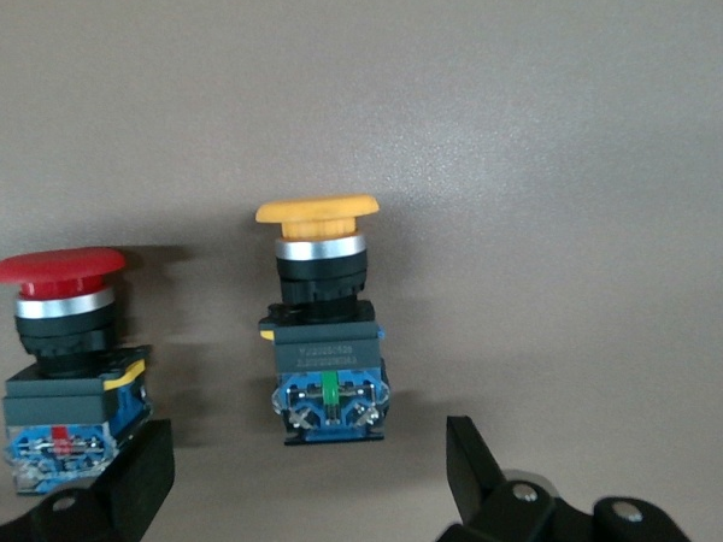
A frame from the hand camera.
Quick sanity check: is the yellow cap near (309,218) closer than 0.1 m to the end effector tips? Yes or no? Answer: yes
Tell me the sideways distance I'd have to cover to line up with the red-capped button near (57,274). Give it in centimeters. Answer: left by 7.5 cm
